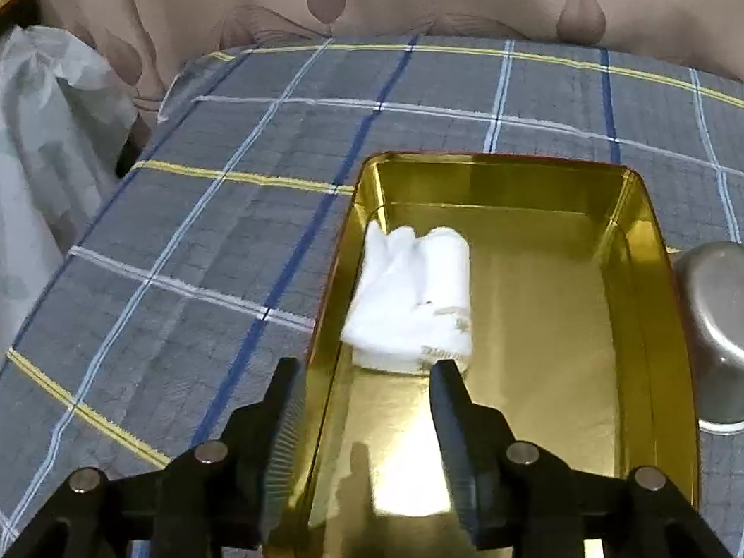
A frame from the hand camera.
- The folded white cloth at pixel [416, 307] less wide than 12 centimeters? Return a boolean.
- True
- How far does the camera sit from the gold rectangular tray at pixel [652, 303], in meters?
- 0.193 meters
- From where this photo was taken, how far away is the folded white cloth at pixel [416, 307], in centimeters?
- 21.2 centimeters
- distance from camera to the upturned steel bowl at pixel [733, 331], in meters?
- 0.160 meters
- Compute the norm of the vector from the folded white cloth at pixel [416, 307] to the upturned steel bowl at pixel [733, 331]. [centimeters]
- 17.3 centimeters
